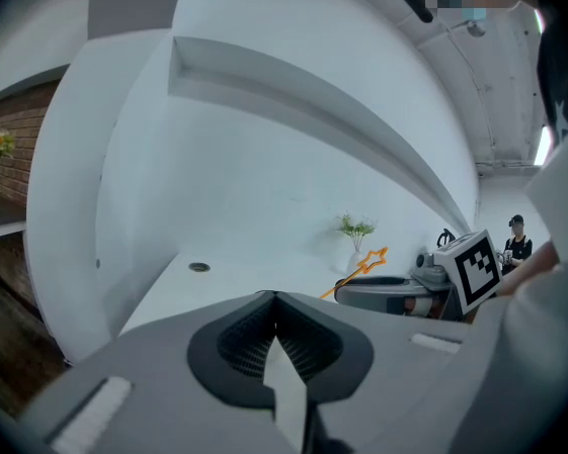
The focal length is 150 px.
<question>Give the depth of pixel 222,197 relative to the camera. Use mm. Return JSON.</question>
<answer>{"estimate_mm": 500}</answer>
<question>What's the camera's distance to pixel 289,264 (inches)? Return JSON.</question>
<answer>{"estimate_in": 25.2}</answer>
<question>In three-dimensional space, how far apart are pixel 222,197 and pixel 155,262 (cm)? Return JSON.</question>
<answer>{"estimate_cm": 34.9}</answer>
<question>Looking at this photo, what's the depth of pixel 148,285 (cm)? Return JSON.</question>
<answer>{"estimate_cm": 44.3}</answer>
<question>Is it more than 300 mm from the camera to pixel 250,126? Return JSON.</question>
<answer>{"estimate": true}</answer>
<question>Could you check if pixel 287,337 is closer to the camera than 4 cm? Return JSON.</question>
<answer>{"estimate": false}</answer>
